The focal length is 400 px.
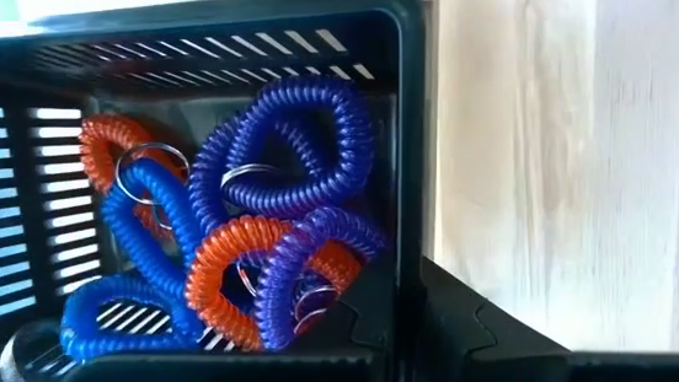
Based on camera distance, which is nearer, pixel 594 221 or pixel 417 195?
pixel 417 195

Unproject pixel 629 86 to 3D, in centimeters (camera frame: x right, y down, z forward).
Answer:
(16.7, -6.0, 22.1)

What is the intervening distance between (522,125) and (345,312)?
220 millimetres

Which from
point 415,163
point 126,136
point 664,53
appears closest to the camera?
point 415,163

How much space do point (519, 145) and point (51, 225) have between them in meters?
0.26

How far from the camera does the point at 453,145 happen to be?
0.27 meters

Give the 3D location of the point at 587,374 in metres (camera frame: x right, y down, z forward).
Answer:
(0.022, 0.016, 0.033)

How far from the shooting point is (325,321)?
68mm

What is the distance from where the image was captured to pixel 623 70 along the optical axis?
0.726 ft

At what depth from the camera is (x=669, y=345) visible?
225mm

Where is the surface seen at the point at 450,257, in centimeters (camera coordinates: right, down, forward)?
(7.9, 4.7, 27.6)

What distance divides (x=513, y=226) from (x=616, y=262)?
0.06 meters

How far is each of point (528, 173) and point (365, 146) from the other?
0.562 feet

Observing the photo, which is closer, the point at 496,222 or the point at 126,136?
the point at 126,136

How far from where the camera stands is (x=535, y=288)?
25.4cm

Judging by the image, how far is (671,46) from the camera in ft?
0.69

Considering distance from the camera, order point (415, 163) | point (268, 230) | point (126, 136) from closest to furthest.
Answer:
point (415, 163) → point (268, 230) → point (126, 136)

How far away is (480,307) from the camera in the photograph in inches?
2.77

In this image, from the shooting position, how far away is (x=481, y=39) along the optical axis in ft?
0.83

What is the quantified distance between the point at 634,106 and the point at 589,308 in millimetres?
126

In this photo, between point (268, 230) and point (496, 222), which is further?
point (496, 222)

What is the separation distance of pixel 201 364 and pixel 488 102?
255 millimetres

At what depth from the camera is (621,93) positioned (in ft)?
0.73
